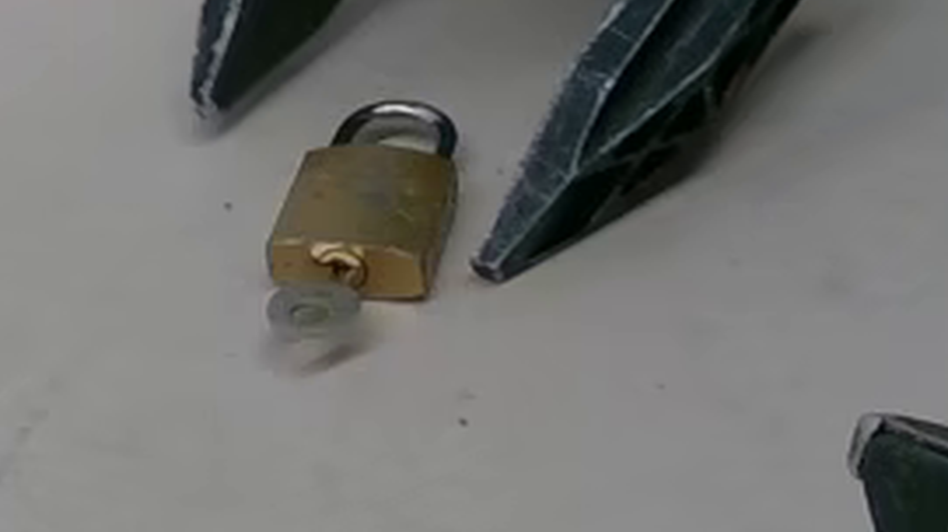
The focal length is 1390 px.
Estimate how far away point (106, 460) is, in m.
0.181
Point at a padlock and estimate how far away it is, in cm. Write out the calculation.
Location: (362, 222)
Edge pixels: (291, 188), (451, 208)
Size in the image = √((451 − 291)² + (208 − 188)²) = 161 px
True size ≈ 2.3 cm
Depth = focal length × true size ÷ size in the image = 1390 × 2.3 ÷ 161 = 19.9 cm
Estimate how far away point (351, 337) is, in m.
0.190
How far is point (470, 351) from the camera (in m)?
0.185
